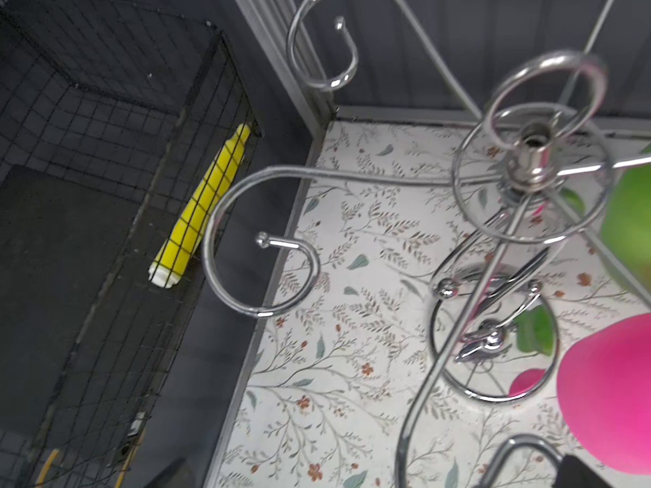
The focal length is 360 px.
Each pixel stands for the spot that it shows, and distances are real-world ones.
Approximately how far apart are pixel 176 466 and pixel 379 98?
582 mm

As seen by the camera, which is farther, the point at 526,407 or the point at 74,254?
the point at 526,407

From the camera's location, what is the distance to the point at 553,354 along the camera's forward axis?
1.196ft

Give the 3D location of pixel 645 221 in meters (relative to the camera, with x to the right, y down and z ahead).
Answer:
(0.188, -0.012, 0.190)

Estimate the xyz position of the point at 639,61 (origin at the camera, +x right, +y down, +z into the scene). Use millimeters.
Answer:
(363, -197, 387)

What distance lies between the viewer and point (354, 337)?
46.0 cm

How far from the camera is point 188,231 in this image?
221mm

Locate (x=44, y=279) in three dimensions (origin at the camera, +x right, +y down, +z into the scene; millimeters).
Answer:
(-163, 21, 238)

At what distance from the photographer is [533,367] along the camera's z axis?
36.9 centimetres

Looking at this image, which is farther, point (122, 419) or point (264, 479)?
point (264, 479)

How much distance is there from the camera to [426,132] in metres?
0.531

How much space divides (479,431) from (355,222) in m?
0.296

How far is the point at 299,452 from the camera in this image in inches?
17.07

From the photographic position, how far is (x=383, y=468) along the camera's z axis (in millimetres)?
392

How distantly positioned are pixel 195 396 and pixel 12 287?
0.934 feet

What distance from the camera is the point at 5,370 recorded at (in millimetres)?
225

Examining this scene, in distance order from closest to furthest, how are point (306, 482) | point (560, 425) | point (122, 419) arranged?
point (122, 419), point (560, 425), point (306, 482)

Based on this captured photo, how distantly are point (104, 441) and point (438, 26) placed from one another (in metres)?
0.496

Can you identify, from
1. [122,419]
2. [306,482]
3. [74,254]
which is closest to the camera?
[122,419]

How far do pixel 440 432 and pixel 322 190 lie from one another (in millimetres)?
352

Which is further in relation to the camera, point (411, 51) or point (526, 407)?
point (411, 51)

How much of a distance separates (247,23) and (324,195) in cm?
22.0

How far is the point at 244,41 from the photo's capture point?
48.5cm
